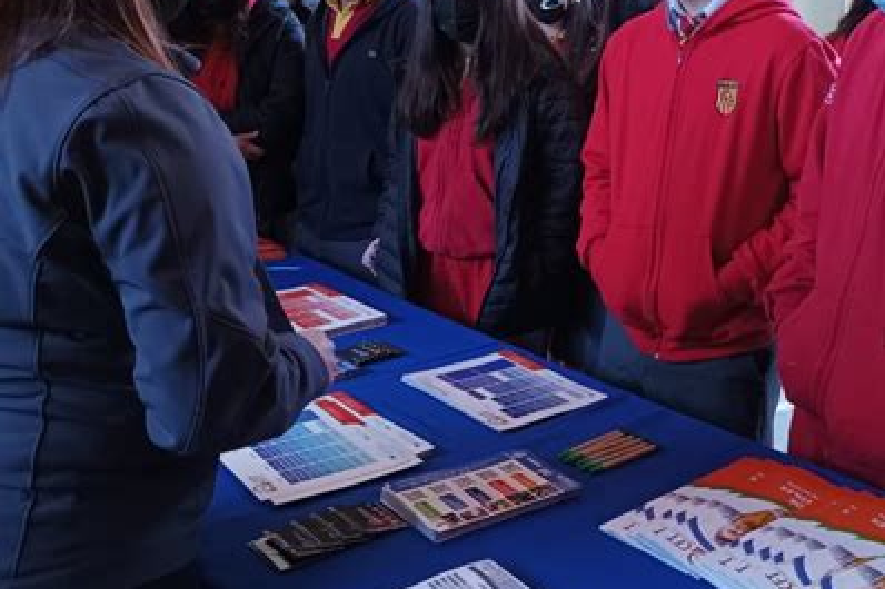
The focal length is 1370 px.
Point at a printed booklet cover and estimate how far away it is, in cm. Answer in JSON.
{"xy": [325, 452], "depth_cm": 158.5}
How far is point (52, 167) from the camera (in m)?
1.162
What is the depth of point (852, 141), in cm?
164.5
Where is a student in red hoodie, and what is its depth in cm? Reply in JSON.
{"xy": [694, 145], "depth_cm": 193.5}
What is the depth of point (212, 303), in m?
1.184
